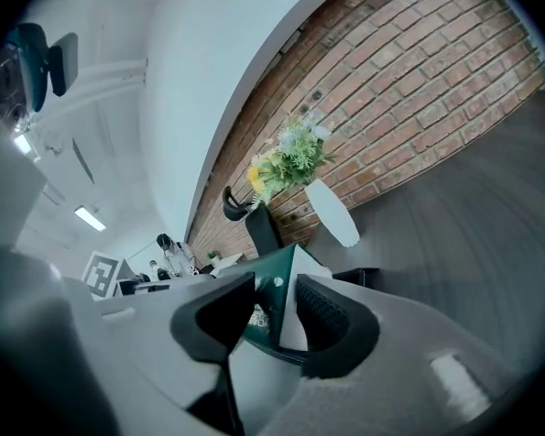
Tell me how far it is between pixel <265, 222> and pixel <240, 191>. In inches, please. 16
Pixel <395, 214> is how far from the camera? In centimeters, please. 30
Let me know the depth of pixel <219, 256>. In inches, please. 73
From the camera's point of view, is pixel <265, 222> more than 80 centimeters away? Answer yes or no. No
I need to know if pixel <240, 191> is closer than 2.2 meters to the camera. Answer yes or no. Yes
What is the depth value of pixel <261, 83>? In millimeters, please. 443
